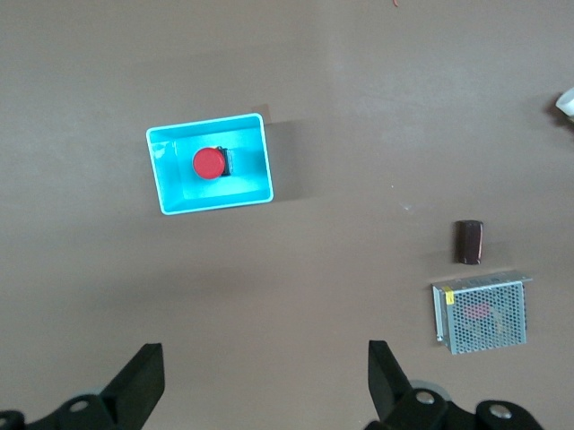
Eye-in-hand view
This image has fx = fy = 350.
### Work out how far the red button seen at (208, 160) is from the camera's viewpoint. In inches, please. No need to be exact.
16

